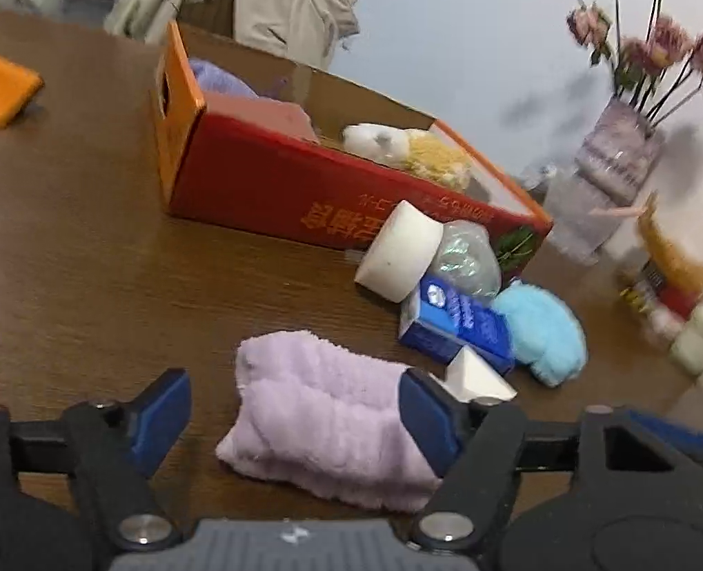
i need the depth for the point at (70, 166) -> 27.9 centimeters
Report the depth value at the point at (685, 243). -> 76.0 centimeters
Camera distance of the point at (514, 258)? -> 44.5 centimeters
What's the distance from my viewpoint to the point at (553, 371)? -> 34.4 centimeters
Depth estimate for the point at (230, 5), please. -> 101.2 centimeters
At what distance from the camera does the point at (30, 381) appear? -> 16.4 centimeters
